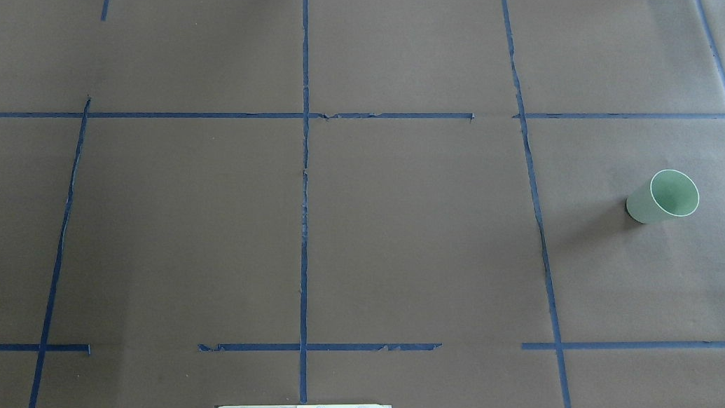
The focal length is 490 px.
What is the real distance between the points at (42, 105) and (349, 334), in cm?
68.2
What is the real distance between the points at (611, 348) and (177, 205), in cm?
73.2
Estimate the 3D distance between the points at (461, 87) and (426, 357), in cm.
48.9
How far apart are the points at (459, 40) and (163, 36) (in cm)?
57.8
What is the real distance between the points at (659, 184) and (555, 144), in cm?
17.0
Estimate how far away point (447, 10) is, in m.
0.983
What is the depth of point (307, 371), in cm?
74.3
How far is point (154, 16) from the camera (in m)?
0.973
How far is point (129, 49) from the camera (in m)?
0.942
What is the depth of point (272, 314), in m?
0.774
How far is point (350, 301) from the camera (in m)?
0.785
